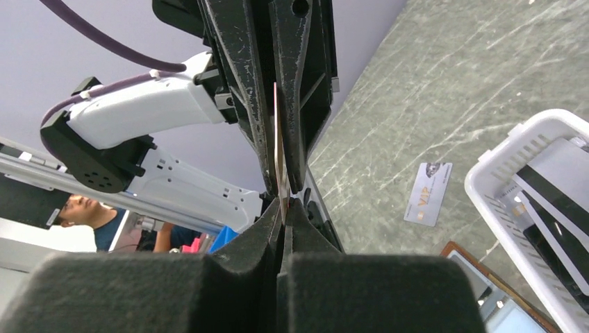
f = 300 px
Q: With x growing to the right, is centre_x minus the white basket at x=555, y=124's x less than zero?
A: yes
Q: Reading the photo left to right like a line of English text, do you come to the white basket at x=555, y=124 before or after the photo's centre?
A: after
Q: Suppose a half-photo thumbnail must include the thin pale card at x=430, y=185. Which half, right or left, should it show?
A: right
